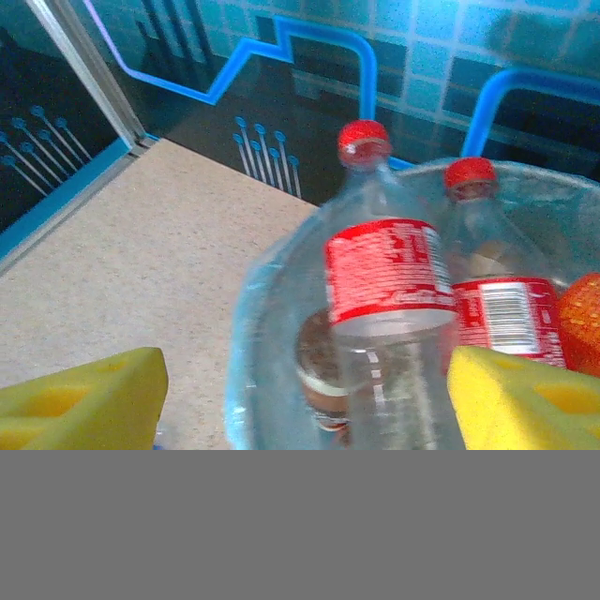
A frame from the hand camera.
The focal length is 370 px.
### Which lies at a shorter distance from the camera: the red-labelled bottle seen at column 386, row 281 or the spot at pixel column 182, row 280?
red-labelled bottle seen at column 386, row 281

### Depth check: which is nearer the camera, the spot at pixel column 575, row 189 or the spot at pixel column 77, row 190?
spot at pixel column 575, row 189

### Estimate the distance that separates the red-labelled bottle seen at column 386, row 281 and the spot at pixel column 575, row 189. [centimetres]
14.5

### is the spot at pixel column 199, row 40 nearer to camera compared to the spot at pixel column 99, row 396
No

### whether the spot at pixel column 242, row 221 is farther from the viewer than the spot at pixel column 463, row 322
Yes

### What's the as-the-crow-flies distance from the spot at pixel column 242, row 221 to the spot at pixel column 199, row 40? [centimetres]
26.8

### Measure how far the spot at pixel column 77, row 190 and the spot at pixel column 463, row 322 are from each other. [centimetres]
79.2

